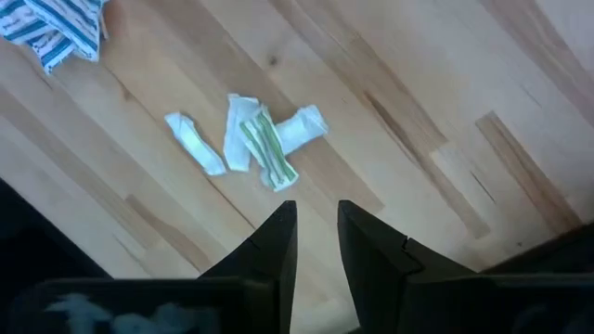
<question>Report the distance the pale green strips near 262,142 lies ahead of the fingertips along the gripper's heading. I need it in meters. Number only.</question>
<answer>0.101</answer>
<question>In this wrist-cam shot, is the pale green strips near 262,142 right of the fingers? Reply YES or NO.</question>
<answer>NO.</answer>
